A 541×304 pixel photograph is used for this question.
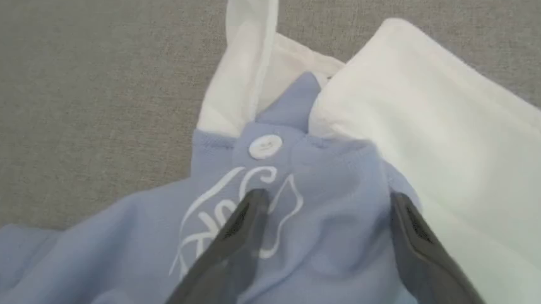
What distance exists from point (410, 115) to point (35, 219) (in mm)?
208

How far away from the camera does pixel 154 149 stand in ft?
0.606

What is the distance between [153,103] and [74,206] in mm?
72

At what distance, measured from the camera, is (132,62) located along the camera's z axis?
22.3 centimetres

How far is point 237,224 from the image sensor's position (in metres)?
0.096

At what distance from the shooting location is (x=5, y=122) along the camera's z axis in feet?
0.761

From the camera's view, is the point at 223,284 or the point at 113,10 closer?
the point at 223,284

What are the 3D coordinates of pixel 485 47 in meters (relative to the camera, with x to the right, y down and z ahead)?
(0.118, -0.058, 0.158)

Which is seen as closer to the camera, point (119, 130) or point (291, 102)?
point (291, 102)

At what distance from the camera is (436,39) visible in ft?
0.552

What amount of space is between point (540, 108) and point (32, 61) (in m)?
0.333

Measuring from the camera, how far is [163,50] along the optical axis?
0.723ft

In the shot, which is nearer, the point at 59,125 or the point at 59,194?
the point at 59,194

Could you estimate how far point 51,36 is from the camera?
0.871ft

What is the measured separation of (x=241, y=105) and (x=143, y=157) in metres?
0.069

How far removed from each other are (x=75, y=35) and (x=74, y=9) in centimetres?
3.6

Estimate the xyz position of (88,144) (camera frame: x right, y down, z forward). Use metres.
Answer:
(-0.107, -0.004, 0.200)

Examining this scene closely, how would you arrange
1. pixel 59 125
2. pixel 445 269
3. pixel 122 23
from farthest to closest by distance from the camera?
pixel 122 23, pixel 59 125, pixel 445 269

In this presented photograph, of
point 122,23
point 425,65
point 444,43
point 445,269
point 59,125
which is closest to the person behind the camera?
point 445,269

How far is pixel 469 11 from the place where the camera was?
0.172 metres

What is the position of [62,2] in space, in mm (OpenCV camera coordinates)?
(-173, -125, 288)

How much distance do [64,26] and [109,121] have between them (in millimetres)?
119

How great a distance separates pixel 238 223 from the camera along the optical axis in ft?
0.319
